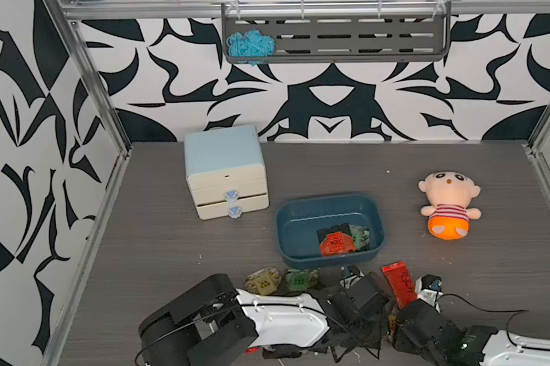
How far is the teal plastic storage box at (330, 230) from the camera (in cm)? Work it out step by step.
Edge pixels: (277, 230), (382, 230)
Actual size: about 24.8 cm
Size in the image = 382 - 277 = 105 px
Focal length: about 440 px
Distance from the camera = focal length * actual size / size in the image = 440 * 24.8 / 105 = 103.9 cm
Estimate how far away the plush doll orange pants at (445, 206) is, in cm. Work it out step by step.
Edge pixels: (420, 208), (470, 203)
Actual size: about 11.7 cm
Size in the image = sqrt((470 - 420)^2 + (208 - 203)^2) = 50 px
Distance from the camera = focal length * actual size / size in the image = 440 * 11.7 / 50 = 103.0 cm
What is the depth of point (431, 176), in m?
1.064
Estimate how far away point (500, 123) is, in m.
1.222
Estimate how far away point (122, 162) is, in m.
1.252
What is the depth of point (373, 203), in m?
1.023
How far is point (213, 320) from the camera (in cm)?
53.0
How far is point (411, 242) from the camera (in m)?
1.027
